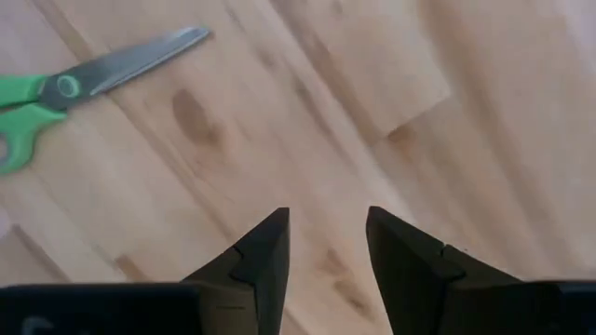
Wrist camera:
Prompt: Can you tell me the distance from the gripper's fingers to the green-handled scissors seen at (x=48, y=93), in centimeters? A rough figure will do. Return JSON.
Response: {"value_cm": 16}

